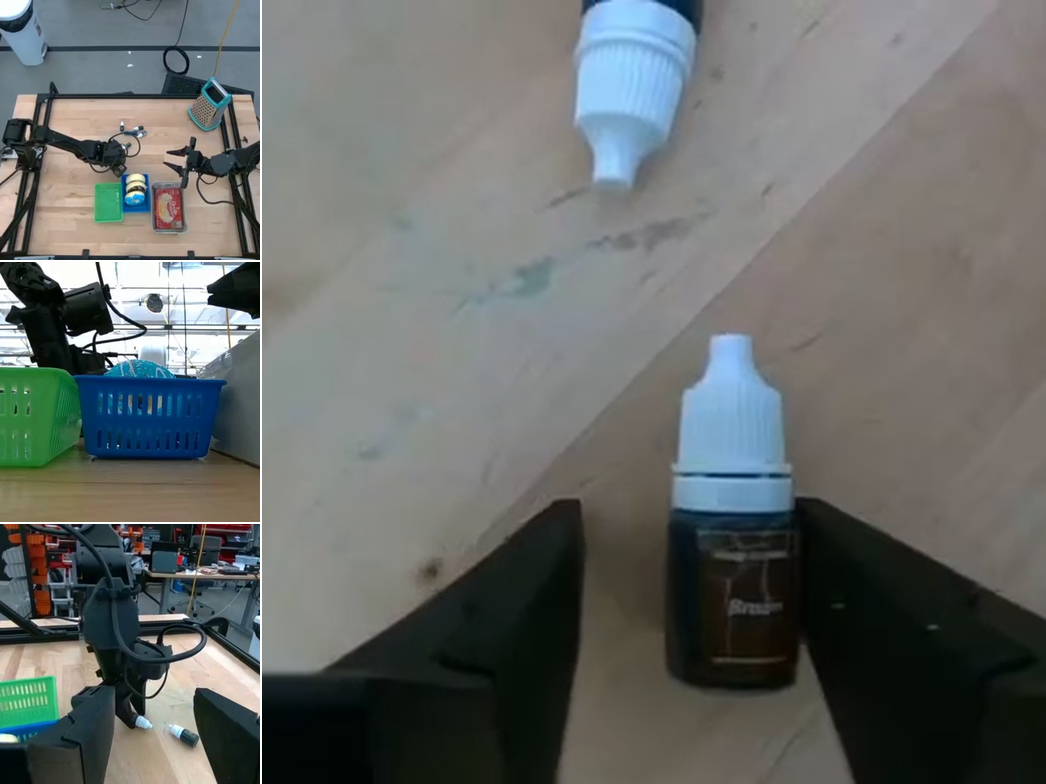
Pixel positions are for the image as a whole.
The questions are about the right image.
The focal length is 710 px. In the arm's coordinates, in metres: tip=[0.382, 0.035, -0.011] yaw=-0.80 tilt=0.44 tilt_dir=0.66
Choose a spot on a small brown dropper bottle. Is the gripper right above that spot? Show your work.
Small brown dropper bottle: pixel (733, 571)
Going straight down, the gripper lands at: (683, 522)
Gap right in the image ≈ 0.005 m
Gap up in the image ≈ -0.006 m
Image right, in the arm's axes = (cos(yaw), sin(yaw)) = (cos(-0.80), sin(-0.80)) = (0.697, -0.717)
Image up, in the arm's axes = (-sin(yaw), cos(yaw)) = (0.717, 0.697)
Move = gap right * image right + gap up * image up = 0.005 * (0.697, -0.717) + (-0.006) * (0.717, 0.697) = (-0.001, -0.008) m
Goal = tip + move = (0.382, 0.035) + (-0.001, -0.008) = (0.381, 0.027) m
Distance to move = sqrt((-0.001)^2 + (-0.008)^2) = 0.008 m
Lined up (within 0.02 m)? 0.008 < 0.02, so yes
